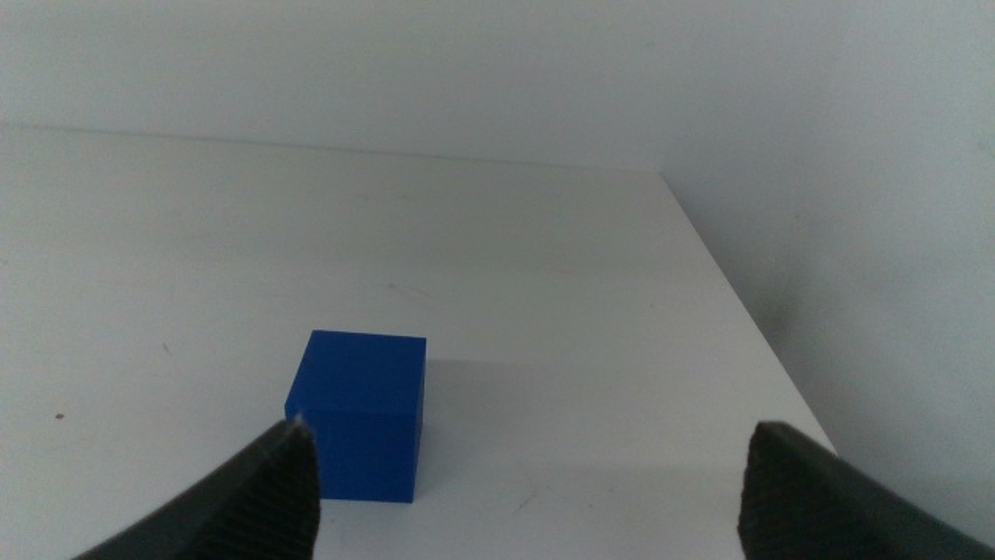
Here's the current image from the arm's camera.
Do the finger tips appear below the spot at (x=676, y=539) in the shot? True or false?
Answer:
False.
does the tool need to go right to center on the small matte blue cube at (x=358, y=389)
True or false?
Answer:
false
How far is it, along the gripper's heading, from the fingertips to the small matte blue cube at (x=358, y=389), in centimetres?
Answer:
The small matte blue cube at (x=358, y=389) is 14.5 centimetres ahead.
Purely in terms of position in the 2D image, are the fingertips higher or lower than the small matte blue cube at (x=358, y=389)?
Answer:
The fingertips are lower in the 2D image.
